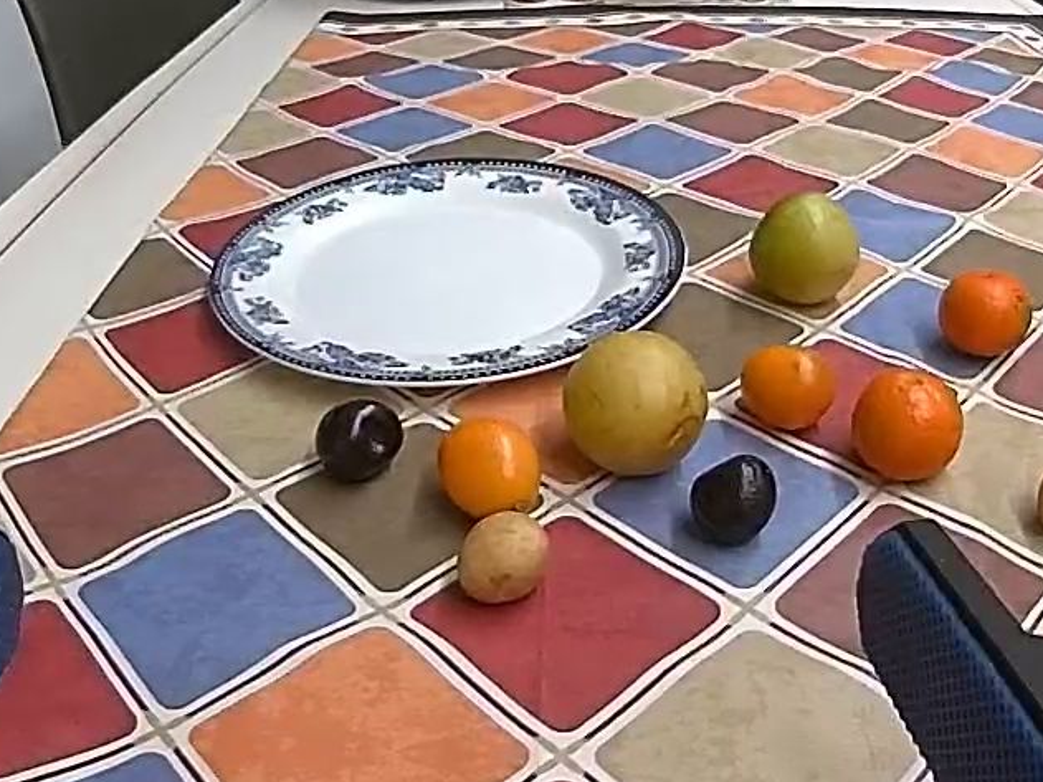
Trimming the picture strip by strip from its bottom, does the yellow pear survive longer than the green apple? -> no
With image x growing to the right, if the target is the green apple and the gripper is at the yellow pear, is the error (target x minus gripper x) positive or negative? -> positive
In a horizontally flipped copy of this photo, which side of the yellow pear would the green apple be on: right or left? -> left
With a dark bar growing down from the image's top, would the yellow pear stay uncovered longer than the green apple? -> yes
